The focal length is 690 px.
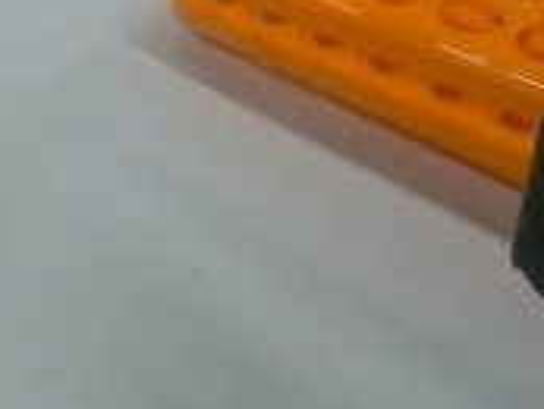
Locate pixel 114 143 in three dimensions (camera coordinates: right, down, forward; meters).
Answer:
(-0.056, -0.022, 0.238)

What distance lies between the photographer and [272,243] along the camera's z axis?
0.712 ft

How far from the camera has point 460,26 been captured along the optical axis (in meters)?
0.214

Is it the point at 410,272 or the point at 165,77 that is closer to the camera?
the point at 410,272

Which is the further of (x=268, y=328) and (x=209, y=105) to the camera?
(x=209, y=105)

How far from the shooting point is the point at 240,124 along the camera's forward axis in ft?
0.811

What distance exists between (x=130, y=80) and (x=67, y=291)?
9.4cm

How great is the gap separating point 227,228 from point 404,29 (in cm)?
7.9

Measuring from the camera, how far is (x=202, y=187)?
228 mm

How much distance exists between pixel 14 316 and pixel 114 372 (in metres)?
0.035

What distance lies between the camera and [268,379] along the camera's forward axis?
191 mm

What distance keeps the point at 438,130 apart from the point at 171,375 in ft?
0.364

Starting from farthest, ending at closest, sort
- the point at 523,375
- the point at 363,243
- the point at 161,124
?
the point at 161,124
the point at 363,243
the point at 523,375

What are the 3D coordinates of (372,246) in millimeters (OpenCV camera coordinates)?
(29, 12, 219)

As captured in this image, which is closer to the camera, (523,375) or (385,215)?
(523,375)

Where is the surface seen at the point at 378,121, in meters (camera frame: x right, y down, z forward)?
(0.036, -0.030, 0.251)

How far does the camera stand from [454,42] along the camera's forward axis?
0.205m

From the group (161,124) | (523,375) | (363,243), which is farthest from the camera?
(161,124)

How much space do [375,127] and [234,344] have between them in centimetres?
9.6

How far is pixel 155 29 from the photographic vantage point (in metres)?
0.277

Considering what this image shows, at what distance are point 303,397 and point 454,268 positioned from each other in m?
0.061

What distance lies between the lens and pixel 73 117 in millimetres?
244

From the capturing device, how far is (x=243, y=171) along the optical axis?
23.4 centimetres
